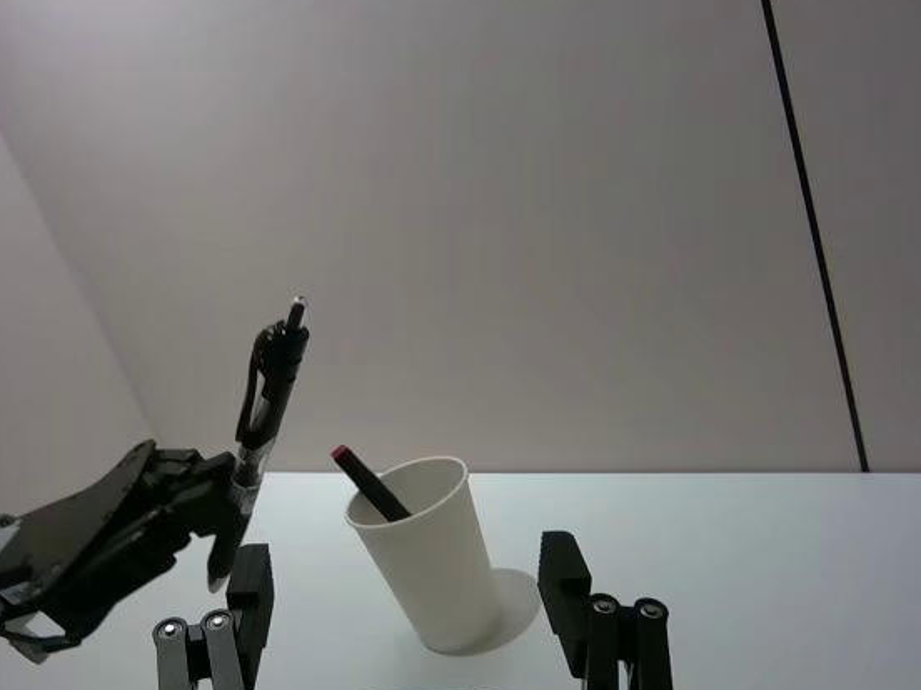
the pen holder at (427, 555) long side (m): 0.130
the pen holder at (427, 555) grip opening (m): 0.070
depth at the pen holder at (427, 555) (m): 0.417
